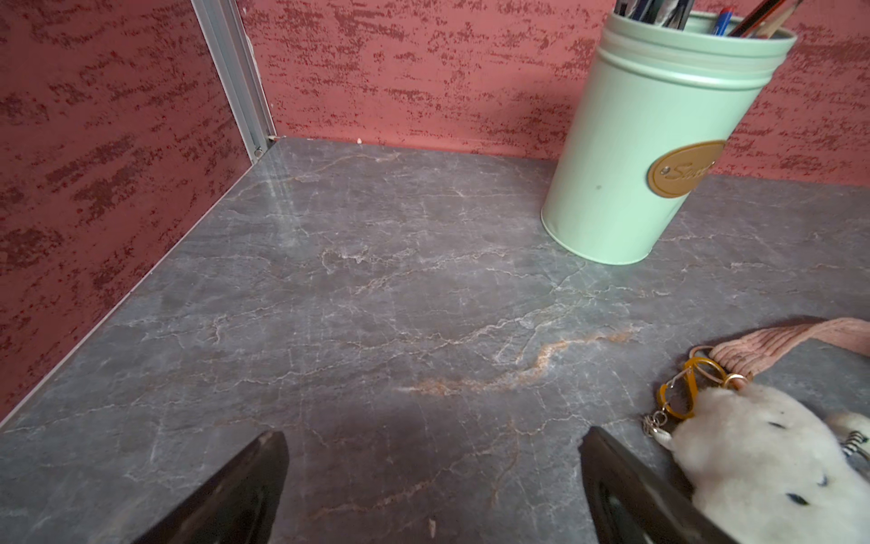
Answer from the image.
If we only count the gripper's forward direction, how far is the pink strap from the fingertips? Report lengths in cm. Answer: 10
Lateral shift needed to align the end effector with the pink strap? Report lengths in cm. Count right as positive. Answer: +22
